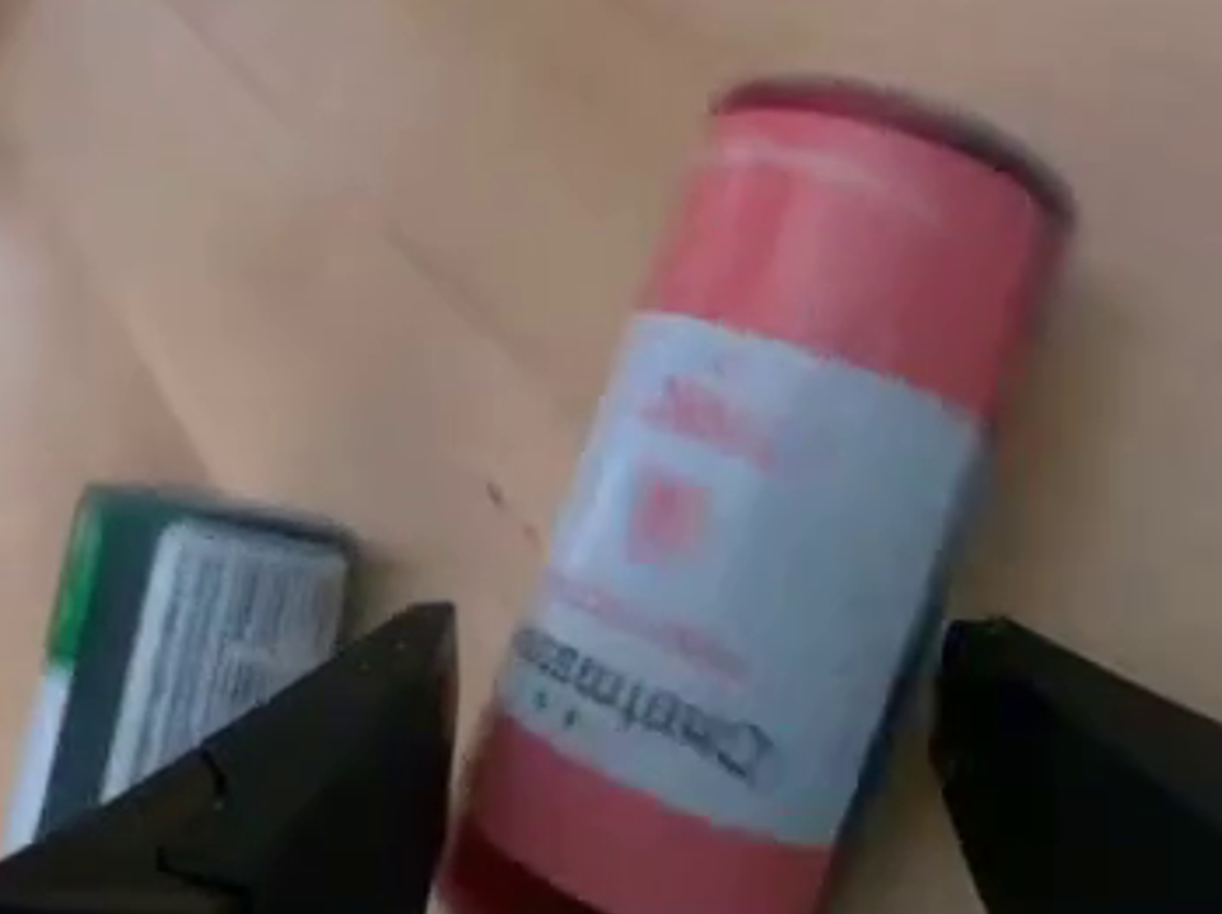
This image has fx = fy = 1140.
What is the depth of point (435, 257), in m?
0.162
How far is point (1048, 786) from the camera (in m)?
0.083
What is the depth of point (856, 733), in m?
0.094
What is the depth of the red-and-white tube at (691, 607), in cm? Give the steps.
Actual span ≈ 3.2 cm
Endpoints: (550, 555), (905, 687)
Apparent span = √((905 − 550)² + (687 − 555)²) = 379 px
Distance = focal length × actual span / apparent span = 1140 × 3.2 / 379 = 9.6 cm
